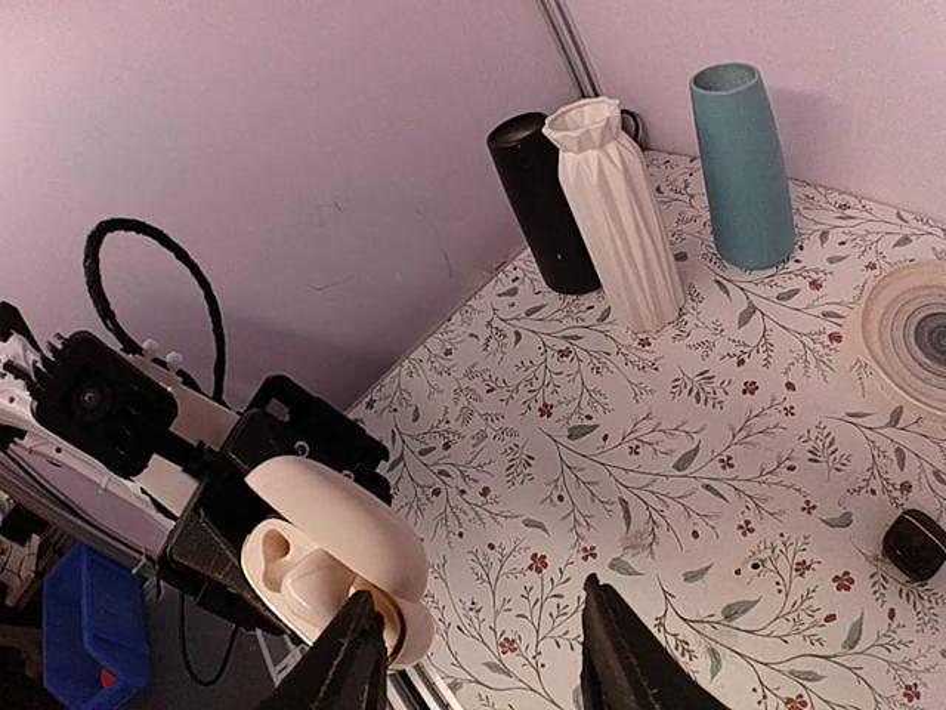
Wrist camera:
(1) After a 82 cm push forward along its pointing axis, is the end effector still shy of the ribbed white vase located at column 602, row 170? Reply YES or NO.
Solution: NO
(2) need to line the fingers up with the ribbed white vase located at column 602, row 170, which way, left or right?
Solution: right
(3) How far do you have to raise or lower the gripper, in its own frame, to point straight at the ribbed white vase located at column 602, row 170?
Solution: 5.7 cm up
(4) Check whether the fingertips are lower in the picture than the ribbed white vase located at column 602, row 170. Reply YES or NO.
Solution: YES
